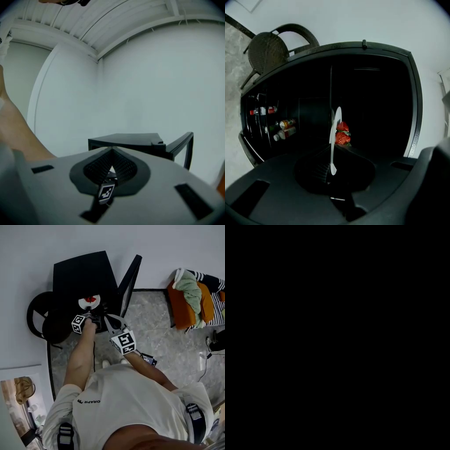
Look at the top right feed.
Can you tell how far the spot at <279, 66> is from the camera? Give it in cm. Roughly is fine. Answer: Around 11 cm.
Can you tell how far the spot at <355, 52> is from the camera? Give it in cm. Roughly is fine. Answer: Around 9 cm.
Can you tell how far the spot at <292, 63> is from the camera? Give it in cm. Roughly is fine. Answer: Around 11 cm.
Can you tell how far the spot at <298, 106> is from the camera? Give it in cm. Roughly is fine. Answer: Around 42 cm.
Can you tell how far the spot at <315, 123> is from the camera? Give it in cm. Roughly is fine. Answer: Around 41 cm.
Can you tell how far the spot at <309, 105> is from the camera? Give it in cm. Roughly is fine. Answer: Around 40 cm.
